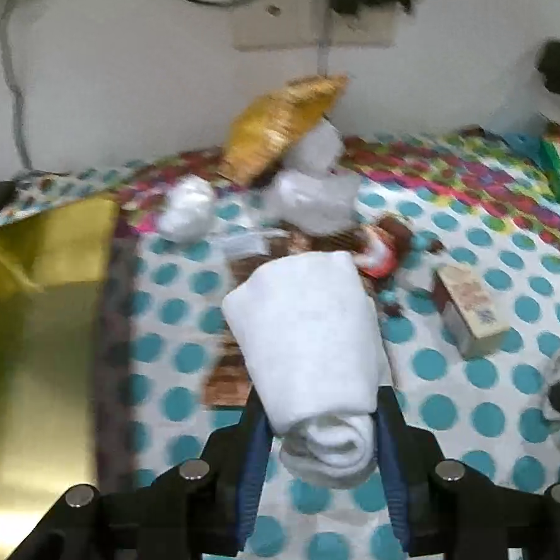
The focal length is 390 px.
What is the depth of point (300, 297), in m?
0.113
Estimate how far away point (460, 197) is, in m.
0.363
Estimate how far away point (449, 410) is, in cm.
22.5
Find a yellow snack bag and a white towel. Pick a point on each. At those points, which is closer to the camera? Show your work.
Yellow snack bag: pixel (276, 120), depth: about 30.6 cm
White towel: pixel (301, 319), depth: about 11.0 cm
Depths: 11.0 < 30.6
Closer to the camera: white towel
